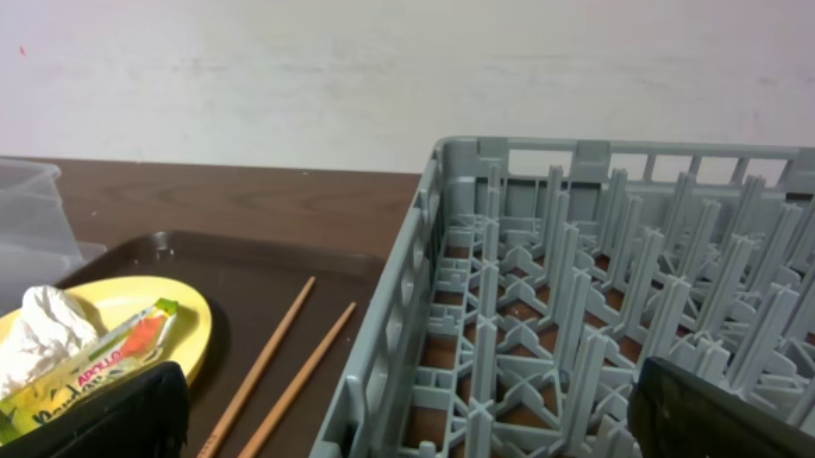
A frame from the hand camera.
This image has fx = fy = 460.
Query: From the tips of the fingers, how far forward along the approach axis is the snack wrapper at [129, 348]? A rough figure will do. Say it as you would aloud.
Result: eight inches
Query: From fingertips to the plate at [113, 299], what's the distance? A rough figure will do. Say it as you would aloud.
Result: fifteen inches
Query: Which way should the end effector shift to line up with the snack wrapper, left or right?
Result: left
